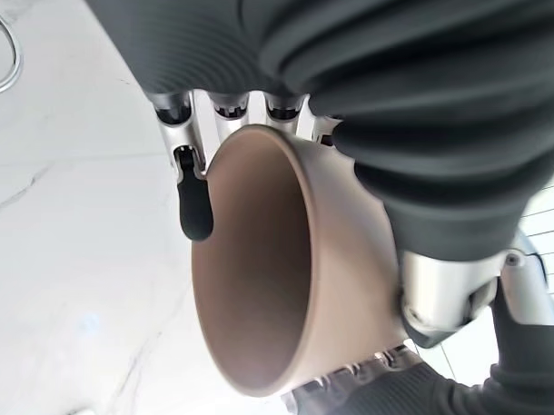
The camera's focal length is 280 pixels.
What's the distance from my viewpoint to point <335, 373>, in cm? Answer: 14 cm
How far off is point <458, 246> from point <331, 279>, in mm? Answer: 36 mm
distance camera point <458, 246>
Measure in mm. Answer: 65 mm
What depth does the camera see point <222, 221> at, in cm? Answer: 16 cm
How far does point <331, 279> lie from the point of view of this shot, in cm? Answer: 9 cm
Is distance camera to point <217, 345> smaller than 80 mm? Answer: No
